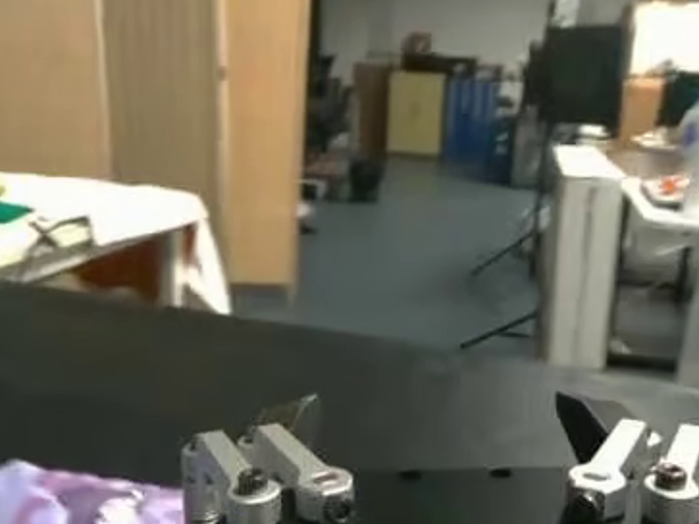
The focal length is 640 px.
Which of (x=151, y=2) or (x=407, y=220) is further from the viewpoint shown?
(x=407, y=220)

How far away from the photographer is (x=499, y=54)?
19.509 feet

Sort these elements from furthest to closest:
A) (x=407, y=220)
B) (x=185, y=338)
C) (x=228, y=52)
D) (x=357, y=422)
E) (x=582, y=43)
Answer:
(x=407, y=220)
(x=228, y=52)
(x=582, y=43)
(x=185, y=338)
(x=357, y=422)

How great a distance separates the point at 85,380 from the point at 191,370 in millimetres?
81

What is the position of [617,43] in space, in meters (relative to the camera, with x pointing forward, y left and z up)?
(1.916, -0.843, 0.689)

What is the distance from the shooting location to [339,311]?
2.466m

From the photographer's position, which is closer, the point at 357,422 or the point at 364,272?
the point at 357,422

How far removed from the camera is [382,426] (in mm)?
443

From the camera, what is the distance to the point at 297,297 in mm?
2596

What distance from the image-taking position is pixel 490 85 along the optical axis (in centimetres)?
528.4

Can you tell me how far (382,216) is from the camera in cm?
358.6

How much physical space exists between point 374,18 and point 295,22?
4.106m

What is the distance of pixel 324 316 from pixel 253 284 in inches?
15.83

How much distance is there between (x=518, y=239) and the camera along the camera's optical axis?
10.314ft

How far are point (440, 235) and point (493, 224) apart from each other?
0.380 m

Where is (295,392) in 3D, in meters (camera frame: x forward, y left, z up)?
(0.489, 0.040, -0.099)

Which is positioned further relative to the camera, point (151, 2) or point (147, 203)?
point (151, 2)

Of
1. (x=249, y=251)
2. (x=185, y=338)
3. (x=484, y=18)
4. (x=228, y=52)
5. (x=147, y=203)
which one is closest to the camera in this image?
(x=185, y=338)

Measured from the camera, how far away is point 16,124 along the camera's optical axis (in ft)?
7.612

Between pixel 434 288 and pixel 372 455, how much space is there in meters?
2.242

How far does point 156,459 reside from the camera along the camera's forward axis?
42.3 centimetres

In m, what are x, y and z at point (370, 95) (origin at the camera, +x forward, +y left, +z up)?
(5.405, -0.189, 1.419)

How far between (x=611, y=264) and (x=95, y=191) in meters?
0.960
